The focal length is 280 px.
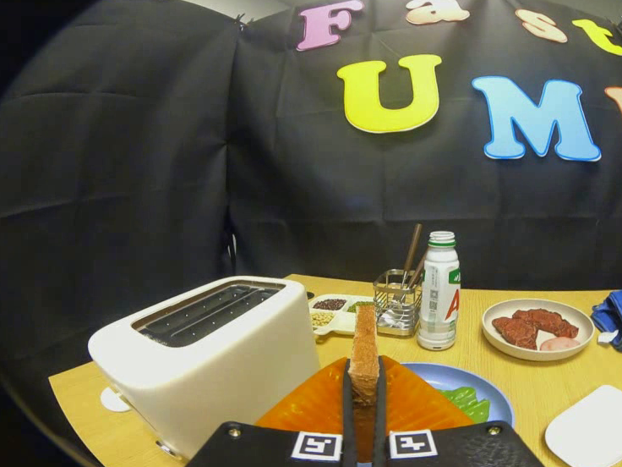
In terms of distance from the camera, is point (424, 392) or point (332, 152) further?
point (332, 152)

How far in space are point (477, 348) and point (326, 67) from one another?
95.9 centimetres

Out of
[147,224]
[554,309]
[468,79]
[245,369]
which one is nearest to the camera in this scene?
[245,369]

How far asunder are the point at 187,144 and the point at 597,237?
50.21 inches

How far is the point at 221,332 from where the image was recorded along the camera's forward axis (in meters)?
0.173

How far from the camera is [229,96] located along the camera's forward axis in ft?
3.063

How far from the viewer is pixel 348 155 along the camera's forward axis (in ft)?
2.455

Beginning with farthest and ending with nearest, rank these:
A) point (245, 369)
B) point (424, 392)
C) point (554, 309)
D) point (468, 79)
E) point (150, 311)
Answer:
point (468, 79) → point (554, 309) → point (150, 311) → point (245, 369) → point (424, 392)

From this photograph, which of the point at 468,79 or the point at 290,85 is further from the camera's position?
the point at 290,85

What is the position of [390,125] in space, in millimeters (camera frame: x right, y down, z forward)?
(202, -344, 687)

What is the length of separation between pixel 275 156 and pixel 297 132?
112 millimetres

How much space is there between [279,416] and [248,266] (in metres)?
0.940

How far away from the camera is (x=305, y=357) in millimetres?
257

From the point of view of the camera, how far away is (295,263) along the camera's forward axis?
2.903 ft

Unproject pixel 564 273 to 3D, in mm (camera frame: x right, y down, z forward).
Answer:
(659, 113, 496)

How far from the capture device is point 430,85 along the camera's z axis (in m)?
0.618

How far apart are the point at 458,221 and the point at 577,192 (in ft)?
1.179

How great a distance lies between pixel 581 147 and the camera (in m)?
0.427

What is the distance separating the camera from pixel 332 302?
571 millimetres

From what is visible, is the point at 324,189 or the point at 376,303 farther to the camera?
the point at 324,189

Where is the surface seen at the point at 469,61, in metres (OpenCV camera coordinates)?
(0.411, -0.590, 0.550)

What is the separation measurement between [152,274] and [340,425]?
2.774 ft

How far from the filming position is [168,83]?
0.702m
